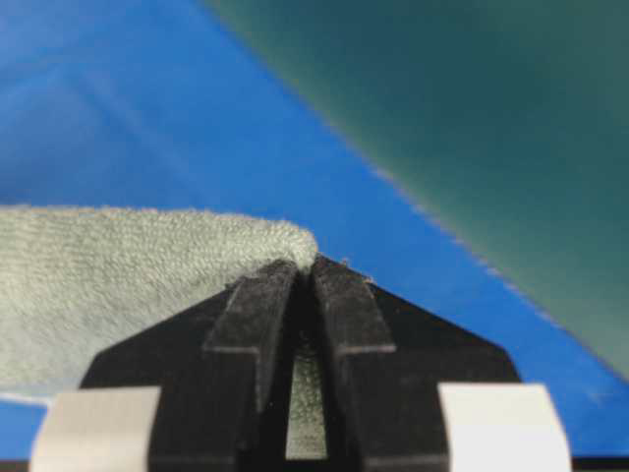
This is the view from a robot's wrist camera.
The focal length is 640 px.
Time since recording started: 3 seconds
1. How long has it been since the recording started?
It has been 3 seconds since the recording started.
2. checking depth order, the blue covering at 146,109 or the spot at 241,326 nearer the camera? Tell me briefly.
the spot at 241,326
3. I'd like the distance from the camera to the spot at 79,250. Tell me briefly.
I'd estimate 6.0 in.
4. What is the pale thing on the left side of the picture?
A pale, fuzzy cloth, like a towel
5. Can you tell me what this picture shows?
A black gripper with pale blocks on its sides is at the corner of a pale, fuzzy cloth, with a blue surface and a blurry dark green area behind it.
6. Camera distance of the spot at 200,401? Tell me briefly.
Estimated at 3.1 in.
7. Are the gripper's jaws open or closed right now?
The gripper's jaws are closed, or very nearly so, with their tips together at the cloth.
